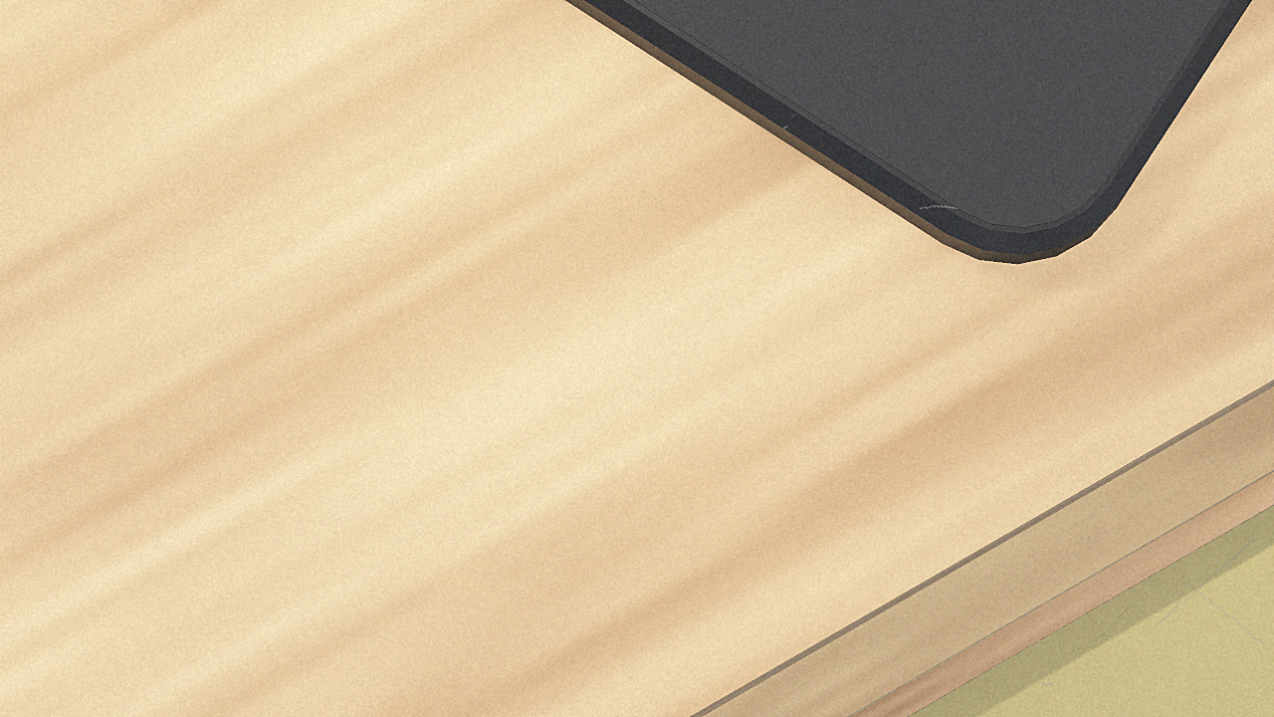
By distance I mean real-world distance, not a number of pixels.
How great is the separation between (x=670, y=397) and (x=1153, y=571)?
1.898ft

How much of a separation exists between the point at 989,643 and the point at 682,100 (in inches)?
22.51

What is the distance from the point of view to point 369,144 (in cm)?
35.8

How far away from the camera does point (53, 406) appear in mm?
355

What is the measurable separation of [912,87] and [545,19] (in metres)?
0.03

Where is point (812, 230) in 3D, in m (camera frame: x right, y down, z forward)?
(0.015, -0.011, 0.357)

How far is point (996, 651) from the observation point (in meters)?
0.92

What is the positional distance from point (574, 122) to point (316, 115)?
0.02m

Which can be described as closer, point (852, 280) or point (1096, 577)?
point (852, 280)

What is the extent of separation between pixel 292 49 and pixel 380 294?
2.2cm

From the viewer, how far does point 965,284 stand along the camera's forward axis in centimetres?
35.6

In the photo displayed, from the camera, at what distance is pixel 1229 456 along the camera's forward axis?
25.18 inches

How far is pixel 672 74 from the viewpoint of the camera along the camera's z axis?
0.36 m

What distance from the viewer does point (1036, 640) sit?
3.016 feet

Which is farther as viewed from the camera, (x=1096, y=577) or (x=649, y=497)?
(x=1096, y=577)

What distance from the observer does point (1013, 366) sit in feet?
1.17

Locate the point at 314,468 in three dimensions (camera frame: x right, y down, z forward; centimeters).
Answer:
(-2.7, 0.9, 35.4)

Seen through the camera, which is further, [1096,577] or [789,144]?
[1096,577]

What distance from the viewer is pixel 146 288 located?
356 mm

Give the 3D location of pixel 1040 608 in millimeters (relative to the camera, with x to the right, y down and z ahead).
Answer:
(88, 54, 920)
